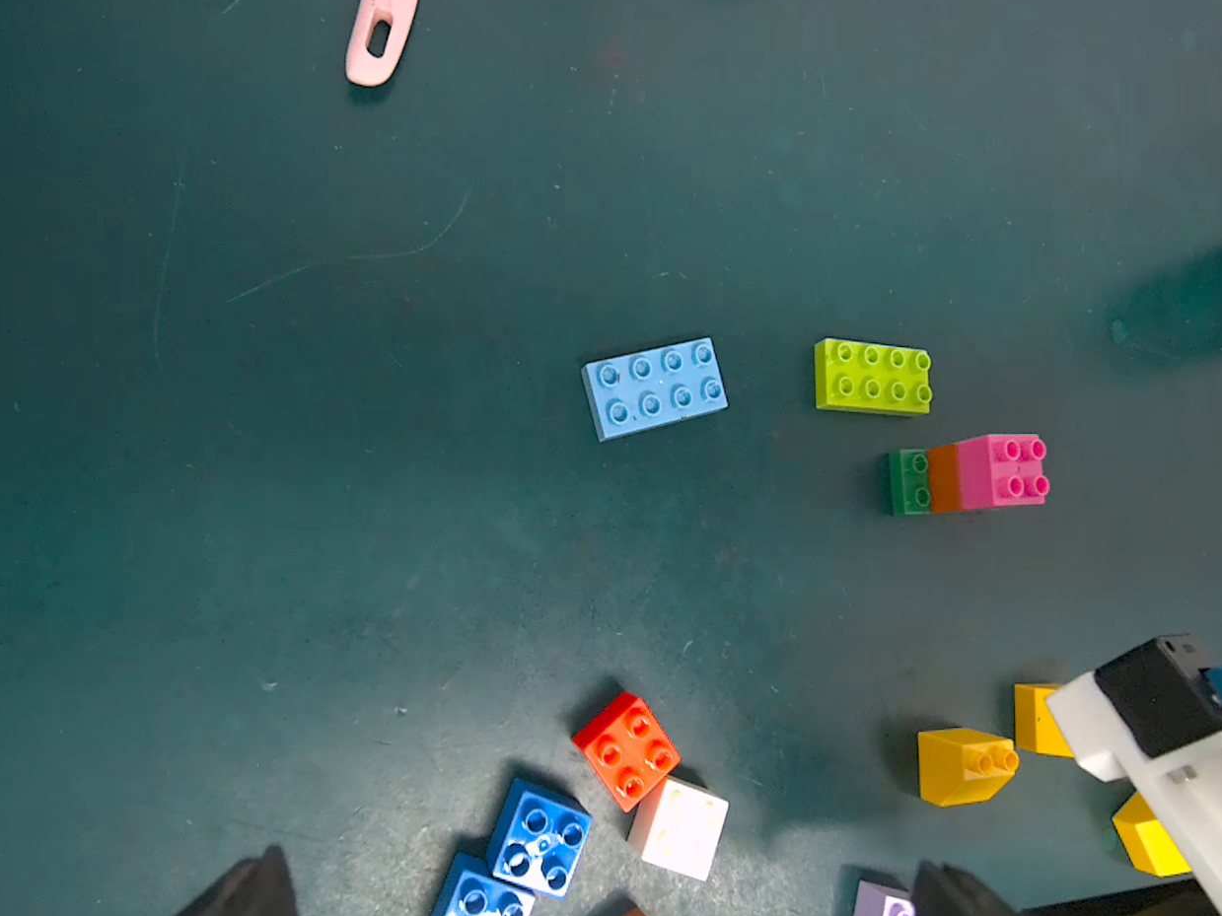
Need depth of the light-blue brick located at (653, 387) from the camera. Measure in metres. Roughly 0.295 metres
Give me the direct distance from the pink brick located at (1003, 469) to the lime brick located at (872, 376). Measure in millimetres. Roughly 72 millimetres
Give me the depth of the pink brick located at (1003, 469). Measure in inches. Roughly 12.0 inches
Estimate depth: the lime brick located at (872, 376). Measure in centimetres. Roughly 32.8 centimetres
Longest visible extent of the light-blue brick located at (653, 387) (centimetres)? Roughly 6.3 centimetres
